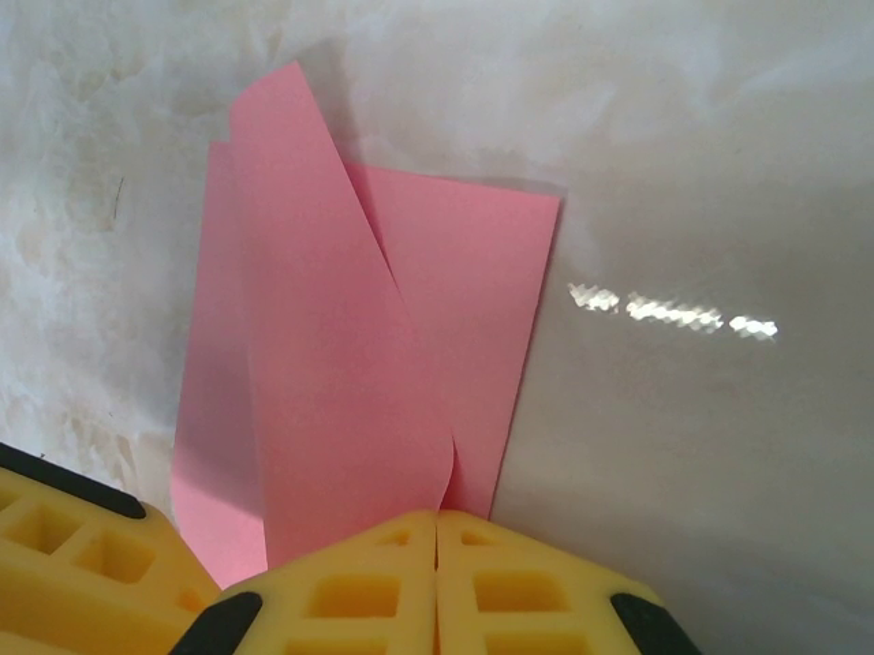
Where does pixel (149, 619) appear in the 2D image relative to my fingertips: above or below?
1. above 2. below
2
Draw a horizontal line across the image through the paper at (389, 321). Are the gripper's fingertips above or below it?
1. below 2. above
1
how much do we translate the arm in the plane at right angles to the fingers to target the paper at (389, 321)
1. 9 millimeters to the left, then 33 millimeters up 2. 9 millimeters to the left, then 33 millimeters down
1
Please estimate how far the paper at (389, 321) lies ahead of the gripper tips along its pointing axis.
17 millimeters
